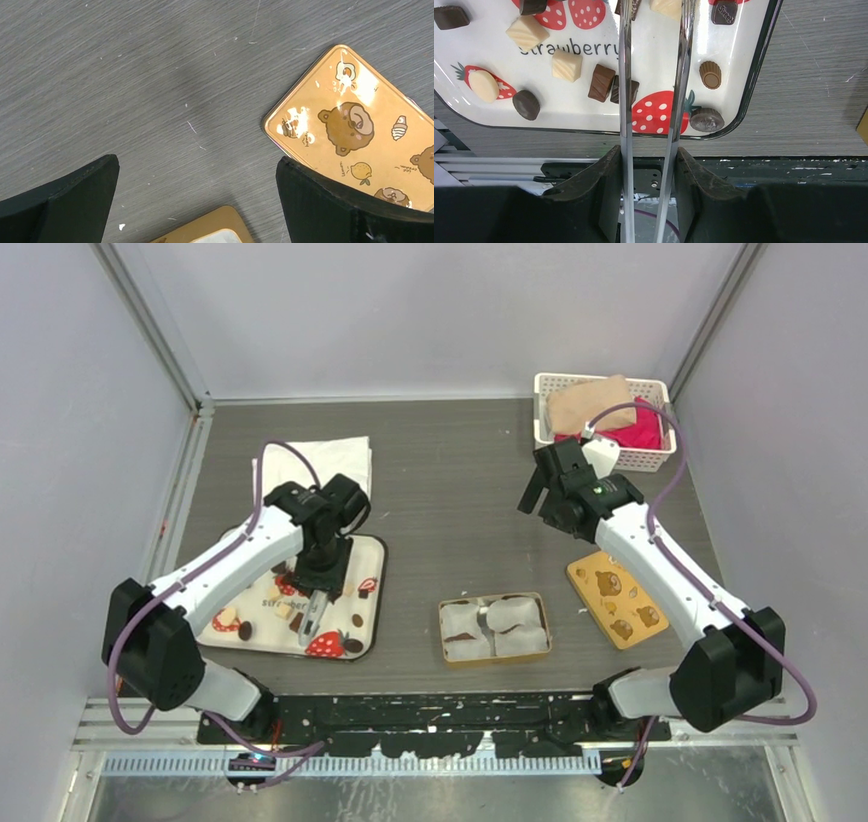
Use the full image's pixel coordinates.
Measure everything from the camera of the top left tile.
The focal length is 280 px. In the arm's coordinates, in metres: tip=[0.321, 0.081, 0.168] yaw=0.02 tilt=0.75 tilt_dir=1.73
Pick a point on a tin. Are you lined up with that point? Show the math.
Tin: pixel (189, 236)
Spot straight below the gripper: (215, 126)
Gap right in the image ≈ -0.024 m
Gap up in the image ≈ -0.114 m
Image right, in the arm's axes = (cos(yaw), sin(yaw)) = (cos(0.02), sin(0.02)) = (1.000, 0.020)
Image up, in the arm's axes = (-sin(yaw), cos(yaw)) = (-0.020, 1.000)
Move = gap right × image right + gap up × image up = -0.024 × (1.000, 0.020) + (-0.114) × (-0.020, 1.000) = (-0.022, -0.114) m
Target = tip + move = (0.321, 0.081) + (-0.022, -0.114) = (0.299, -0.033) m
Length of the move = √((-0.022)² + (-0.114)²) = 0.116 m
Lined up (within 0.02 m)? 0.116 ≥ 0.02, so no
